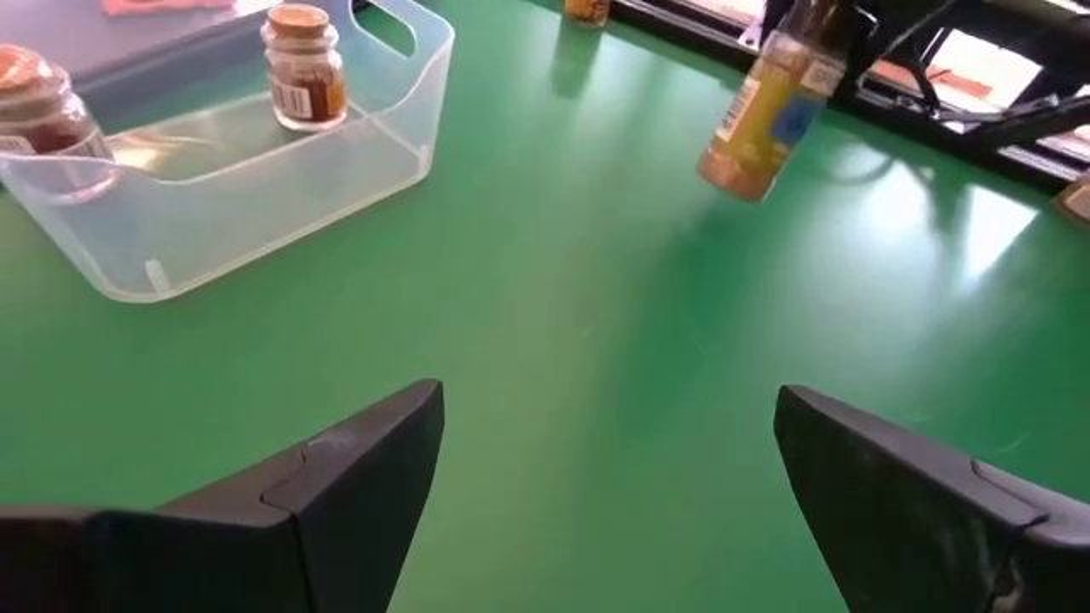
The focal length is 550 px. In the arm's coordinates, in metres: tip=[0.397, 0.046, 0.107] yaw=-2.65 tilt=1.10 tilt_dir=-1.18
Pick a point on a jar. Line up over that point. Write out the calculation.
Jar: at (300, 36)
Spot straight below the gripper: (516, 585)
Offset right in the picture ≈ -0.135 m
Offset up in the picture ≈ 0.240 m
Picture right, in the arm's axes = (cos(yaw), sin(yaw)) = (cos(-2.65), sin(-2.65)) = (-0.882, -0.472)
Picture up, in the arm's axes = (-sin(yaw), cos(yaw)) = (0.472, -0.882)
Move = offset right × picture right + offset up × picture up = -0.135 × (-0.882, -0.472) + 0.240 × (0.472, -0.882) = (0.232, -0.148) m
Goal = tip + move = (0.397, 0.046) + (0.232, -0.148) = (0.629, -0.102) m
Length of the move = √(0.232² + (-0.148)²) = 0.275 m
Lined up before moving (within 0.02 m)? 0.275 ≥ 0.02, so no
